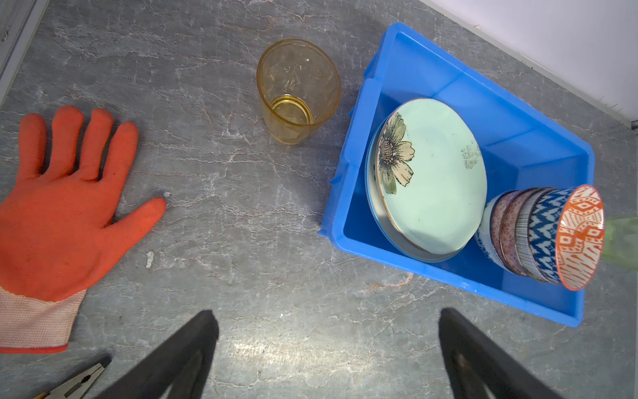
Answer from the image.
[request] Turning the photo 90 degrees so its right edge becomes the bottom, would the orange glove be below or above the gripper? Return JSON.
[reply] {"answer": "above"}
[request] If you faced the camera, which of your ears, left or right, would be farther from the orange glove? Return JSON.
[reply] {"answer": "left"}
